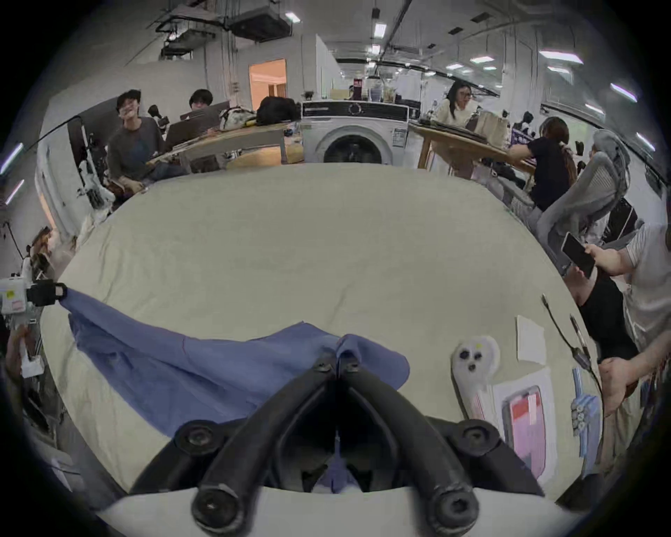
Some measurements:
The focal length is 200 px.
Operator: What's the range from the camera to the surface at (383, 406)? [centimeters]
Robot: 6.2
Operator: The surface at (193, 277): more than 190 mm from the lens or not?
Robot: yes
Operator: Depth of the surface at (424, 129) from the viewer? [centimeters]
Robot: 82.0
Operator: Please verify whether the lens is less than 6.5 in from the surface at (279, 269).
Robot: no
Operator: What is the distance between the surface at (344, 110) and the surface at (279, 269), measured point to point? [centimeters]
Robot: 98.5
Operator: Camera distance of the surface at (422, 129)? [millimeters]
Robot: 826
